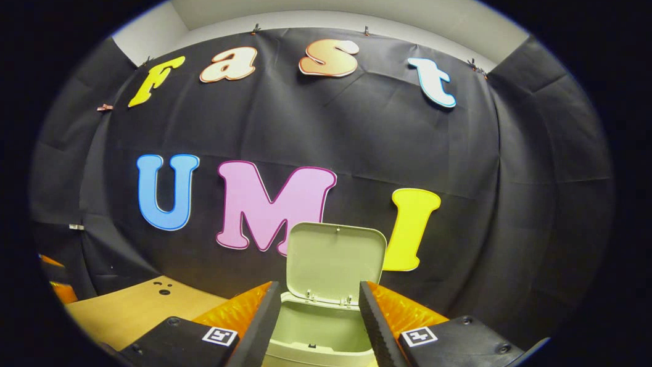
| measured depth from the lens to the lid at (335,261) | 34.6 cm. |
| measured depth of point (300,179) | 52.6 cm. |
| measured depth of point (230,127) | 53.6 cm. |
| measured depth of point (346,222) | 53.0 cm. |
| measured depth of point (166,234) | 52.6 cm. |
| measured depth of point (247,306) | 9.3 cm. |
